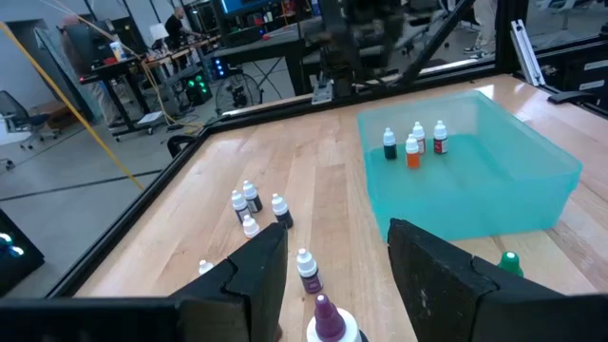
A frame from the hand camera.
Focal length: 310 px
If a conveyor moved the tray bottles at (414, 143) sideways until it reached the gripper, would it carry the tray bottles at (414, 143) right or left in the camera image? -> Left
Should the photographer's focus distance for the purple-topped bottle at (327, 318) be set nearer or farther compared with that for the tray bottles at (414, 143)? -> Nearer
